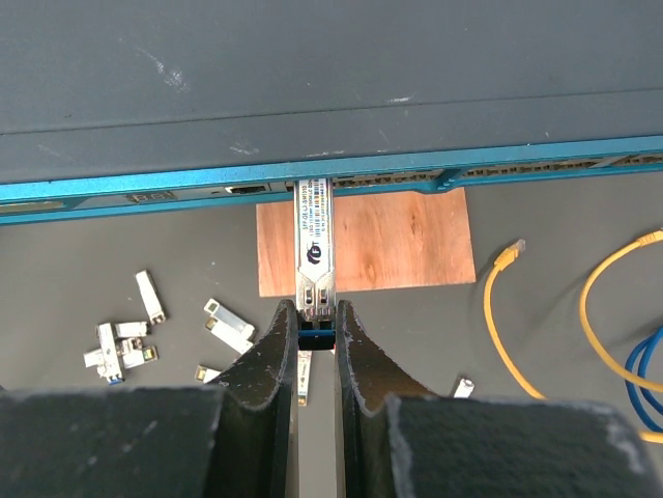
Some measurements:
Q1. Depth to point (524, 272), please. Answer in cm.
A1. about 42.8 cm

Q2. point (488, 123) further from lens than point (271, 343)
Yes or no?
A2. yes

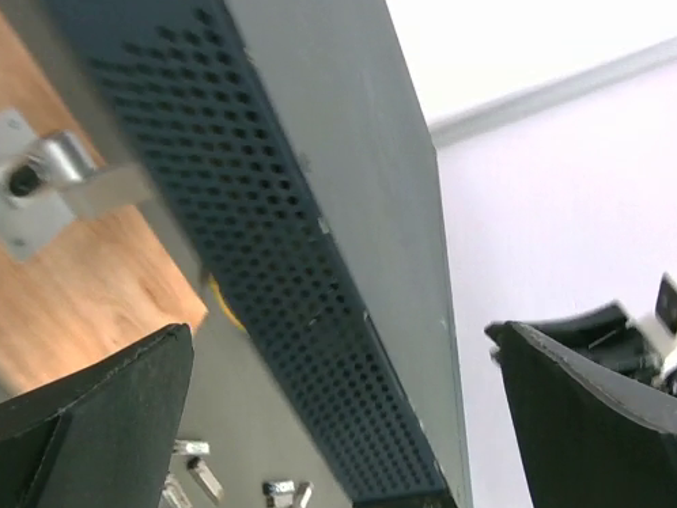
Q3. Depth to point (203, 216), please. Answer in cm.
A3. about 15.2 cm

Q4. point (215, 323) further from lens than point (263, 238)
Yes or no?
A4. yes

